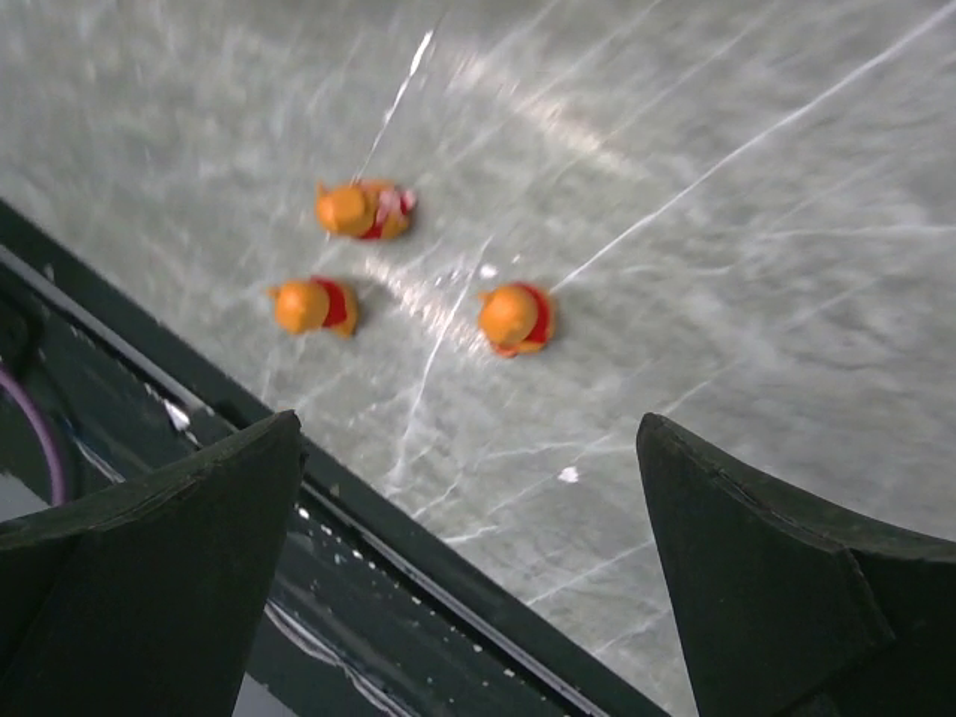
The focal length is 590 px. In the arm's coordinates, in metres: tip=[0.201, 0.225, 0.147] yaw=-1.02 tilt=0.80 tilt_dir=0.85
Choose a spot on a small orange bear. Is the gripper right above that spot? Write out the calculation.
Small orange bear: pixel (519, 312)
Spot straight below the gripper: (566, 361)
Offset right in the picture ≈ -0.012 m
Offset up in the picture ≈ 0.025 m
Picture right, in the arm's axes = (cos(yaw), sin(yaw)) = (cos(-1.02), sin(-1.02)) = (0.523, -0.852)
Picture up, in the arm's axes = (-sin(yaw), cos(yaw)) = (0.852, 0.523)
Move = offset right × picture right + offset up × picture up = -0.012 × (0.523, -0.852) + 0.025 × (0.852, 0.523) = (0.015, 0.023) m
New position = tip + move = (0.201, 0.225) + (0.015, 0.023) = (0.216, 0.248) m
Distance to move = √(0.015² + 0.023²) = 0.027 m
Lined up (within 0.02 m)? 0.027 ≥ 0.02, so no
